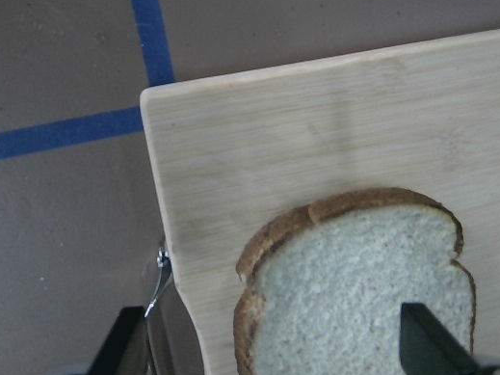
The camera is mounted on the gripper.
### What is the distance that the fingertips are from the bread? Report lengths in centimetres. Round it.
3 cm.

